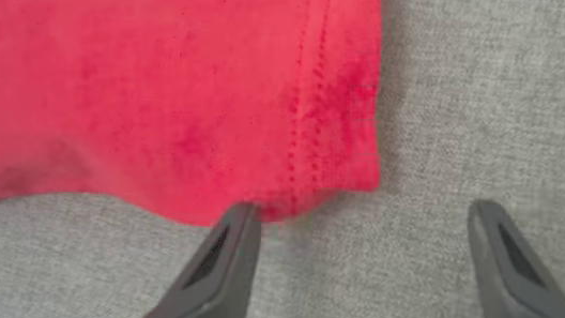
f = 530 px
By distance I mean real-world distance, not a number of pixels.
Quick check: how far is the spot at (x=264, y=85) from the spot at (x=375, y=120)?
2.7 centimeters

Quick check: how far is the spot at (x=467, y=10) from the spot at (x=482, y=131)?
3.4 centimeters

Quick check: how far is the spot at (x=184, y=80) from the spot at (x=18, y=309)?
7.7 centimeters

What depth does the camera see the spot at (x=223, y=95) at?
I'd say 13.1 centimeters.

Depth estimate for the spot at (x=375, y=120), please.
It's about 12.3 centimeters away.

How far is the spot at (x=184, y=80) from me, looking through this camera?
The camera is 13.5 centimeters from the spot at (x=184, y=80).

